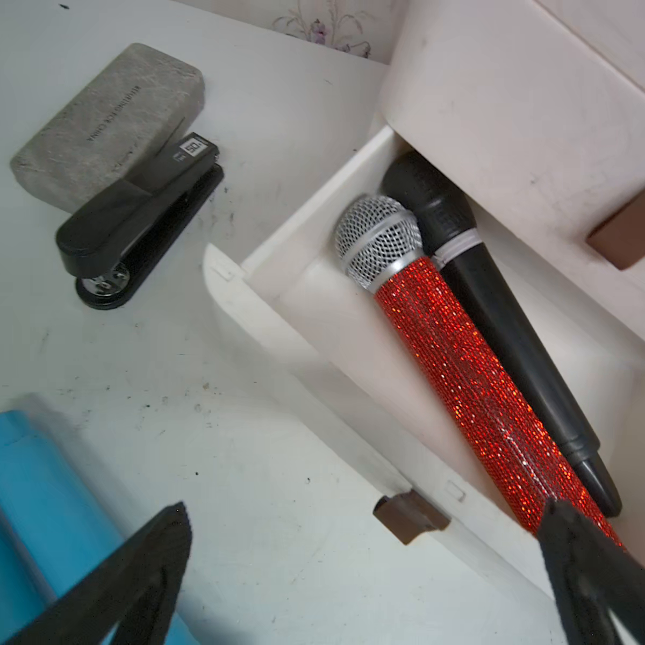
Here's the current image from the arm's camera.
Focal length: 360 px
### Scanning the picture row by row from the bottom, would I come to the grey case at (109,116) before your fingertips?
no

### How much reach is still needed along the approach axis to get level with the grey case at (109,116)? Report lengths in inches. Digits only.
10

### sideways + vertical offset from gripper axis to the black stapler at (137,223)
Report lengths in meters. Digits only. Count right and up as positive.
[-0.16, 0.03]

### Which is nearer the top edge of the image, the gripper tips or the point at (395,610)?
the gripper tips

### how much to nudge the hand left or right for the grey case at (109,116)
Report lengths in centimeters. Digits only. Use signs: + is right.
-20

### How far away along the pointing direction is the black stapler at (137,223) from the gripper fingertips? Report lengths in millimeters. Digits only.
186

